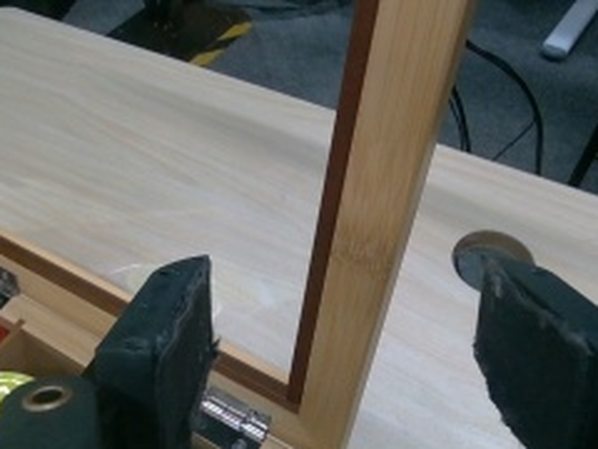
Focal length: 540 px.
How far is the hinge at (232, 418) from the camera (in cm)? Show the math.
Physical size ≈ 1.8 cm
Endpoints: (218, 444), (242, 403)
Size in the image = √((242 − 218)² + (444 − 403)²) = 48 px
Distance from the camera = focal length × physical size ÷ size in the image = 540 × 1.8 ÷ 48 = 20.2 cm
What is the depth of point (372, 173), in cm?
13.6
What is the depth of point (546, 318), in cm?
7.7
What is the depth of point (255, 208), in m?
0.18
